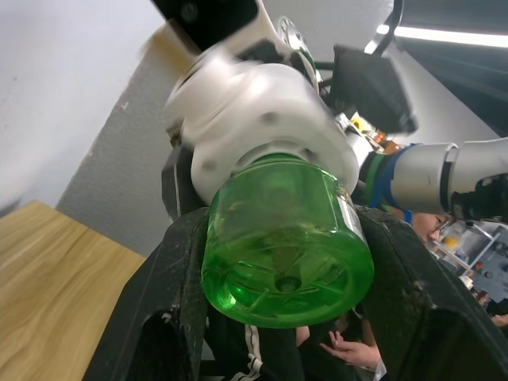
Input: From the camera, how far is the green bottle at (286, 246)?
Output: Around 0.072 m
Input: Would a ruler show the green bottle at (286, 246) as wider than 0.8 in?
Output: Yep
